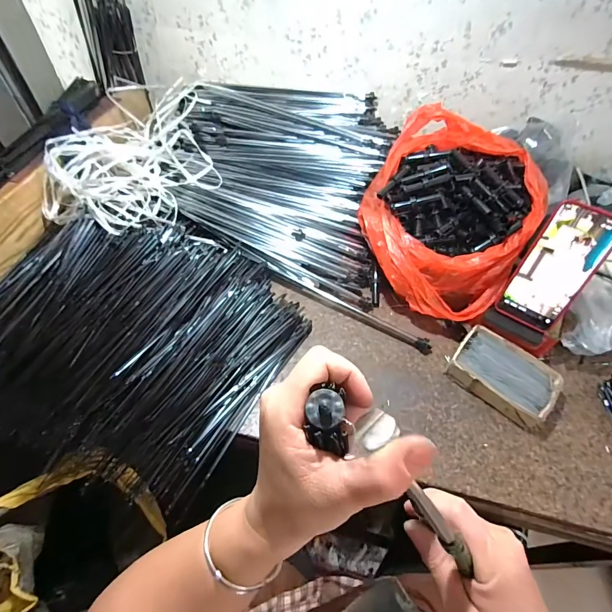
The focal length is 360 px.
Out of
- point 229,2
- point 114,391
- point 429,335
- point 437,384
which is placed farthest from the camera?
point 229,2

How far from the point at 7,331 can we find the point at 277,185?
47.9 centimetres

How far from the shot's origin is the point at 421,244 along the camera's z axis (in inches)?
20.44

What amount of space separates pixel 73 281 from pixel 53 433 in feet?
0.662

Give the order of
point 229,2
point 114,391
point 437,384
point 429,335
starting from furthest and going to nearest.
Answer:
point 229,2
point 429,335
point 437,384
point 114,391

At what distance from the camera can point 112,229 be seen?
52.7cm

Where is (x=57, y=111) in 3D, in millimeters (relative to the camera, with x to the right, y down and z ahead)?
(-422, -329, 603)

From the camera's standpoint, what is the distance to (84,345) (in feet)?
1.538

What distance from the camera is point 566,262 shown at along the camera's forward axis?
46.1 centimetres

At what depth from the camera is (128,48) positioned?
0.703 meters

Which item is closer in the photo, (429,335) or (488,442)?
(488,442)

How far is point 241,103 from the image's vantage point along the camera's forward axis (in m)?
0.713

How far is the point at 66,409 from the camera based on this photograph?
17.48 inches

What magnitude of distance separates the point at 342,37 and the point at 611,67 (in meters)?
0.464

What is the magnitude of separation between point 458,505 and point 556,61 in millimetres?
756

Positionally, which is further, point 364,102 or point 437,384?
point 364,102

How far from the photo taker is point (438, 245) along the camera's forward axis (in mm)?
527

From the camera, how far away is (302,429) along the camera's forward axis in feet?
0.594

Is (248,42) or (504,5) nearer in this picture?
(504,5)

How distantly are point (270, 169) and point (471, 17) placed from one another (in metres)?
0.418

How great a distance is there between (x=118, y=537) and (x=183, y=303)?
1.534 feet

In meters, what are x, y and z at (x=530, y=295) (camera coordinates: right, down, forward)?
(0.308, -0.014, 0.487)

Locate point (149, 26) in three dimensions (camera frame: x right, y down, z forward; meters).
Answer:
(-0.312, -0.559, 0.710)
